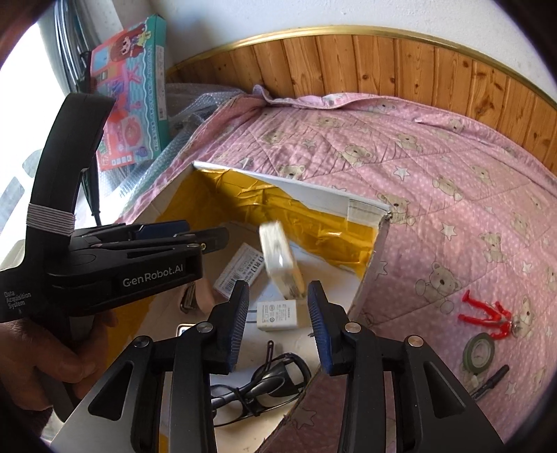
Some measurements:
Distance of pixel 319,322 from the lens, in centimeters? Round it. 9 cm
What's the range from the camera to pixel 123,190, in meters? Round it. 0.52 m
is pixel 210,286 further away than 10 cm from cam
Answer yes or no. yes
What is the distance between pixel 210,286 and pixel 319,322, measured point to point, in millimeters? 198 mm
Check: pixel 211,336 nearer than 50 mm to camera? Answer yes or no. no
